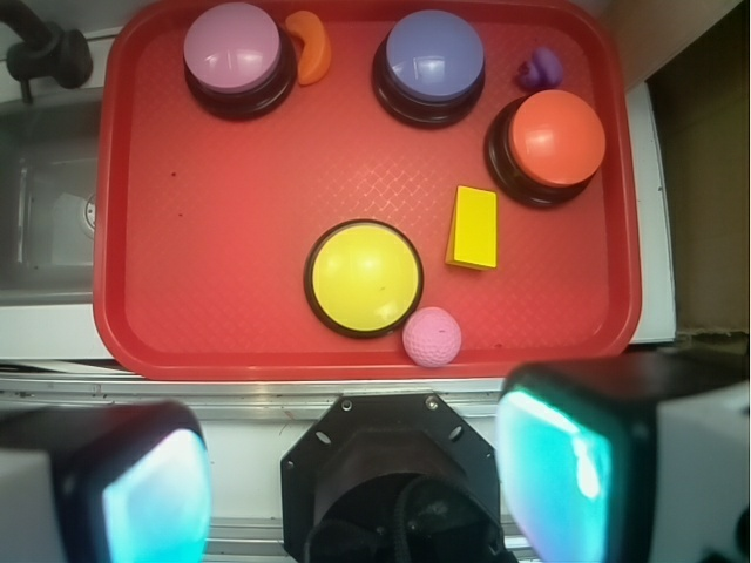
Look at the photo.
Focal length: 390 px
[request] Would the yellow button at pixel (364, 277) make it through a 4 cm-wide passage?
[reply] No
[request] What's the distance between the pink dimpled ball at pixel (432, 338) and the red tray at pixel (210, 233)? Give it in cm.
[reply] 17.9
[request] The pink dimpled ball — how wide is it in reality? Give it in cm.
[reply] 4.0
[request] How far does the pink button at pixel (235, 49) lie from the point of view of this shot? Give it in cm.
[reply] 26.3
